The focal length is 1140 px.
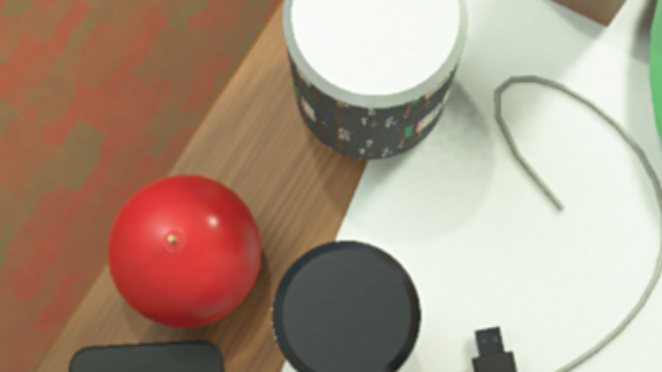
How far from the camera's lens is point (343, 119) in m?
0.47

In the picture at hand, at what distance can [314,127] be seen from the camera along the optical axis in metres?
0.53

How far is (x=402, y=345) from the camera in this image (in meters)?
0.40

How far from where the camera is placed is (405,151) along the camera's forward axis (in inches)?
21.44

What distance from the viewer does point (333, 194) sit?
0.55 metres

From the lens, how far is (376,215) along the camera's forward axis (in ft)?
1.79

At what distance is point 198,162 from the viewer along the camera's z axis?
1.811 feet

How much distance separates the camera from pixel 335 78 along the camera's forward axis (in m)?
0.44

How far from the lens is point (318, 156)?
55.1cm
